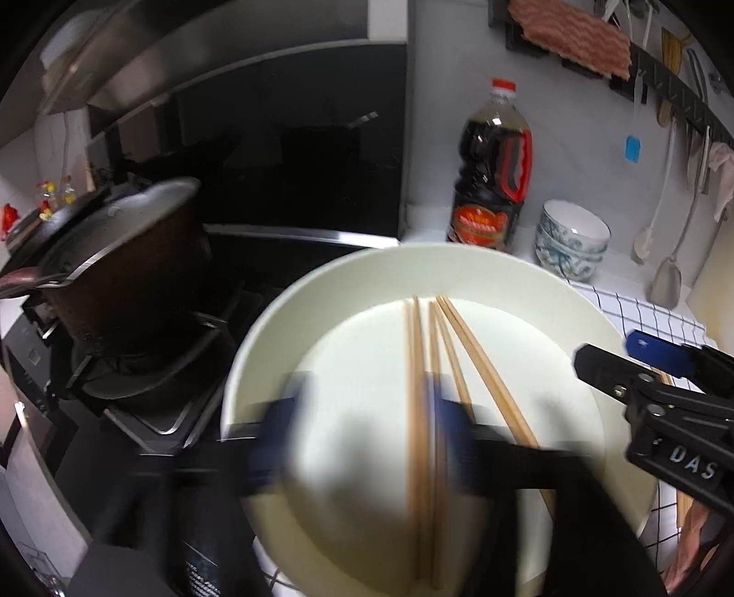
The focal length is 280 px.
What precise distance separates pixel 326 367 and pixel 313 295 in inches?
2.19

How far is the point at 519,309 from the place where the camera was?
0.248 m

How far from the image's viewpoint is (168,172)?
40.9cm

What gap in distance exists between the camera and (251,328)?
269 mm

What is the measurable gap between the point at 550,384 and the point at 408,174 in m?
0.349

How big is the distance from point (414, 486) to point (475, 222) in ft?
0.992

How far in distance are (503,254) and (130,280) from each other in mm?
305

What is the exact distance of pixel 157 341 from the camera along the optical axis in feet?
0.595

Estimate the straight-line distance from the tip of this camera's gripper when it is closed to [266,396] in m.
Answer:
0.079

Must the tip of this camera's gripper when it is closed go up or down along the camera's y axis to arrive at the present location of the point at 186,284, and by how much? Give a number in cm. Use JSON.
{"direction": "up", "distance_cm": 5.4}

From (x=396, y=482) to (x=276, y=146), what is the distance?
1.386 feet

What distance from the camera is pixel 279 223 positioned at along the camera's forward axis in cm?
43.3

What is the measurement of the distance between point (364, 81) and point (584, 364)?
36.0cm

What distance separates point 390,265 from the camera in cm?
24.6

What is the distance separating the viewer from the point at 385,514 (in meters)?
0.131

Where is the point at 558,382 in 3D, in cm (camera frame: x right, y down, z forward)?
(16.5, 6.5, 19.6)

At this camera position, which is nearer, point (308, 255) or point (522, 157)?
point (522, 157)

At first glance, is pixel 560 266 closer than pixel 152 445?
No

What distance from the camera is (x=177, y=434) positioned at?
176 mm

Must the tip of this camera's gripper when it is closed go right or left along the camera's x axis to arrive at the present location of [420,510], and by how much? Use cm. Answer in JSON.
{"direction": "right", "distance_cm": 3.1}

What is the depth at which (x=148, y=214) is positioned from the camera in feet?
0.777

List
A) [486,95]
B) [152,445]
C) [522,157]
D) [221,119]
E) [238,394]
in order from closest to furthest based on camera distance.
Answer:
[238,394] < [152,445] < [522,157] < [486,95] < [221,119]

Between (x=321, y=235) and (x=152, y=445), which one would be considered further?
(x=321, y=235)

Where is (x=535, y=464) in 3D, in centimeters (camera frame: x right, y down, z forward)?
(4.9, 4.6, 6.2)

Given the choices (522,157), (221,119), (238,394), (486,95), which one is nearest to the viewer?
(238,394)

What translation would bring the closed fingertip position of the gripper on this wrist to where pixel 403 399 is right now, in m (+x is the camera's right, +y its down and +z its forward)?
(0.026, 0.031, 0.061)

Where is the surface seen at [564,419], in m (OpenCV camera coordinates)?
(0.156, 0.089, 0.170)
